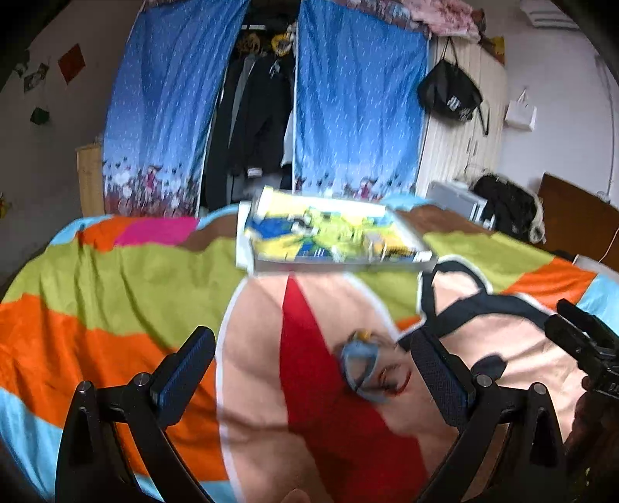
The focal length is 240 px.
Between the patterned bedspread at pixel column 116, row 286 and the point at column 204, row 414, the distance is 27.2 centimetres.
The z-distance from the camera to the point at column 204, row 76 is 71.5 centimetres.
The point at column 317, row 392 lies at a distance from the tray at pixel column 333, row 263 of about 18.9 centimetres.
